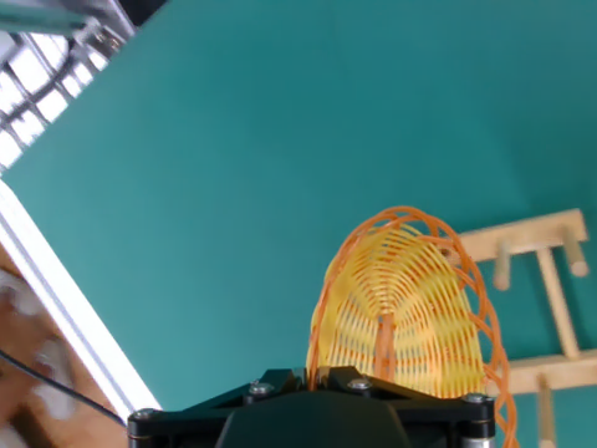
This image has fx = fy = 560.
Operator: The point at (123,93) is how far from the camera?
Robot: 0.521 meters
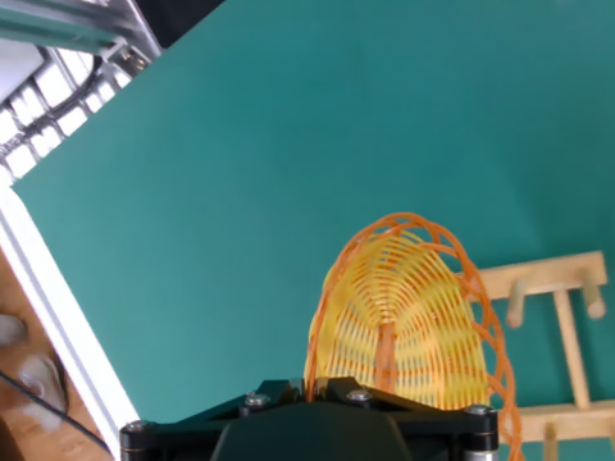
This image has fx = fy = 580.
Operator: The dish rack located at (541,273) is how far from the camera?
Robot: 0.414 meters
